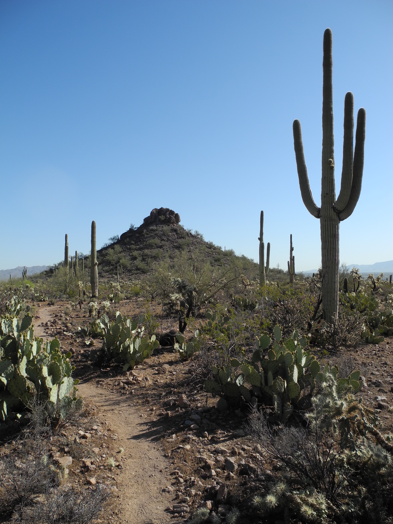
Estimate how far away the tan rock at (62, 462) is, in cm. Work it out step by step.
Endpoints: (52, 460), (72, 462)
Physical span ~ 16.7 cm
Span in the image = sqrt((72 - 52)**2 + (462 - 460)**2) = 20 px
Focal length ~ 420 px
Distance from the camera = focal length * physical span / span in the image = 420 * 16.7 / 20 = 350.7 cm
